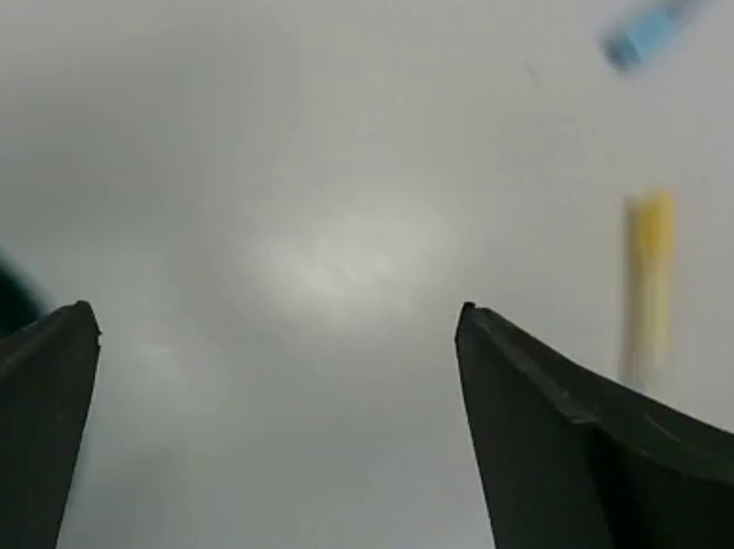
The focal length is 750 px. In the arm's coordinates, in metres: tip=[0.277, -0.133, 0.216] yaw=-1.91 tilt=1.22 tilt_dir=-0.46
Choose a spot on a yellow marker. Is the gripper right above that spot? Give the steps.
Yellow marker: at (653, 215)
Spot straight below the gripper: (149, 414)
Offset right in the image ≈ 0.302 m
Offset up in the image ≈ 0.125 m
Image right, in the arm's axes = (cos(yaw), sin(yaw)) = (cos(-1.91), sin(-1.91)) = (-0.333, -0.943)
Image up, in the arm's axes = (-sin(yaw), cos(yaw)) = (0.943, -0.333)
Move = offset right * image right + offset up * image up = 0.302 * (-0.333, -0.943) + 0.125 * (0.943, -0.333) = (0.017, -0.326) m
Goal = tip + move = (0.277, -0.133) + (0.017, -0.326) = (0.294, -0.459) m
Length of the move = sqrt(0.017^2 + (-0.326)^2) = 0.326 m
Lined up (within 0.02 m)? 0.326 >= 0.02, so no
